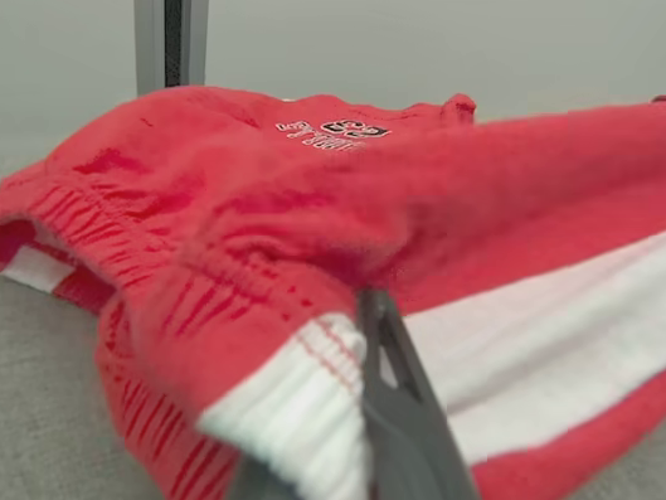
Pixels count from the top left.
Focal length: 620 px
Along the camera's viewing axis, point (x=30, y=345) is 0.195 metres out.
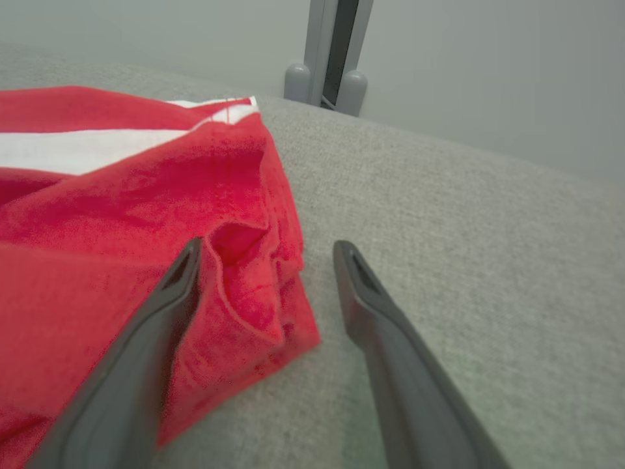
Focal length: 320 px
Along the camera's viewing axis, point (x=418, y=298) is 0.127 metres out.
